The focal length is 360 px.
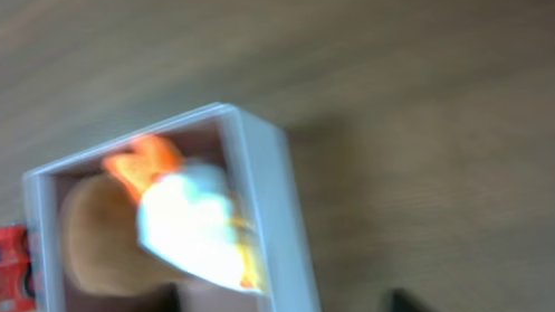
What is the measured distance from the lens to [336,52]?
0.311 metres

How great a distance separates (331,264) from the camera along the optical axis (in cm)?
29.3

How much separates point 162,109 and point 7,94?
0.811 ft

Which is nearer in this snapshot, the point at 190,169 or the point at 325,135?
the point at 190,169

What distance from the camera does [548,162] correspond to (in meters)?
0.243

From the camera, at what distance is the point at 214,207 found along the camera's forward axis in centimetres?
26.7

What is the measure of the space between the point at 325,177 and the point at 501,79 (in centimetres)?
15.1

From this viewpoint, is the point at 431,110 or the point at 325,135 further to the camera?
the point at 325,135

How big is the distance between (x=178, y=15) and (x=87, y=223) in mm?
224

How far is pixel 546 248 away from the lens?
238mm

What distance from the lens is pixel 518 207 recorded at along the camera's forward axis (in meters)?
0.247

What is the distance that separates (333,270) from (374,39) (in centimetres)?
19.2

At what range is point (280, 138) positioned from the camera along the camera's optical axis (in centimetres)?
31.8

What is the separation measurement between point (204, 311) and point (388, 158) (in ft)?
0.704

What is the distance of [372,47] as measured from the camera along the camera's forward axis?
300mm

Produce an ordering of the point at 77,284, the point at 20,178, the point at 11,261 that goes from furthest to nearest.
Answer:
the point at 20,178, the point at 11,261, the point at 77,284

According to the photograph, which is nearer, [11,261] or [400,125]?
[400,125]

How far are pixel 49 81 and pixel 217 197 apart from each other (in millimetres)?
312

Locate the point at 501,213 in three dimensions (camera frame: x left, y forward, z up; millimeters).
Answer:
(-161, 251, -41)

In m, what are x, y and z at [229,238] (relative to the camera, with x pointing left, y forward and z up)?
(0.036, 0.269, -0.062)

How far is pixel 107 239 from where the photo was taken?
0.279 meters

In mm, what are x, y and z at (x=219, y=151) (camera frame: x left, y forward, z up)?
(51, 320, 4)

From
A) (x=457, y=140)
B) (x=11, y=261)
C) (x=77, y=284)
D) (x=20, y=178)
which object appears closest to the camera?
(x=457, y=140)
